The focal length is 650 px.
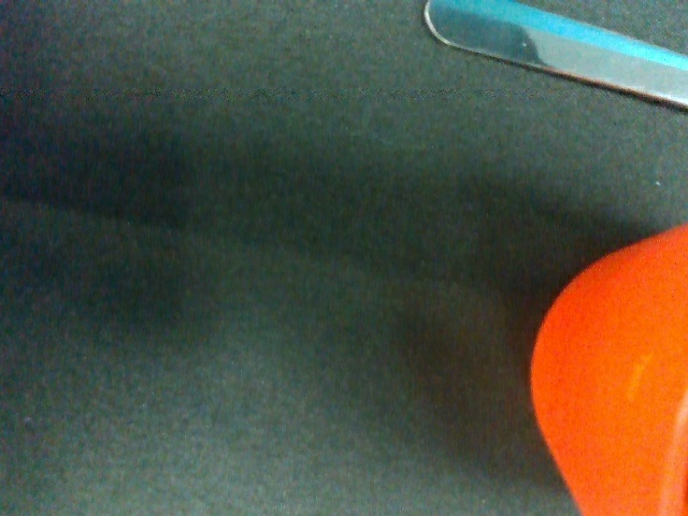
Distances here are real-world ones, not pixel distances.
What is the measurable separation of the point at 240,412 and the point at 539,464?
0.216 ft

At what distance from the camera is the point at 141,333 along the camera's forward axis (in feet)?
0.473

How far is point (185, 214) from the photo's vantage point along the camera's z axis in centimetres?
14.4

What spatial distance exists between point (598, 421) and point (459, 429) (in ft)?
0.182

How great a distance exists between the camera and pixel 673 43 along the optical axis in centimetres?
14.2

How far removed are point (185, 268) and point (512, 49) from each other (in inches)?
3.36

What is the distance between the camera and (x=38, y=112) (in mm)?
145

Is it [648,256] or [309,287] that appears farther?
[309,287]

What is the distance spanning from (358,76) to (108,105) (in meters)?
0.055

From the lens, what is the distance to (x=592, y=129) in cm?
14.2

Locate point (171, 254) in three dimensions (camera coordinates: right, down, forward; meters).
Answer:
(-0.038, -0.001, 0.144)

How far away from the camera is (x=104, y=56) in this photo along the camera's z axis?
0.144 meters

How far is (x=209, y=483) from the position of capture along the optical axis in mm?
144

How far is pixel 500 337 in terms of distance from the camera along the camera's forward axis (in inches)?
5.62

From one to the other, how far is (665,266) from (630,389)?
0.021 m

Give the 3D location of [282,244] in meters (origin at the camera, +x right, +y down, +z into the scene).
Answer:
(-0.014, -0.003, 0.144)

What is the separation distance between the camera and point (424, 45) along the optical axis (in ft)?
0.469

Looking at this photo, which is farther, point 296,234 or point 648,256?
point 296,234

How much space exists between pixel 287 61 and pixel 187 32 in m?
0.023

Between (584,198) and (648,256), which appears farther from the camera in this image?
(584,198)

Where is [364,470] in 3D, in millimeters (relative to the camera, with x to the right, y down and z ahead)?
(4, 46, 143)
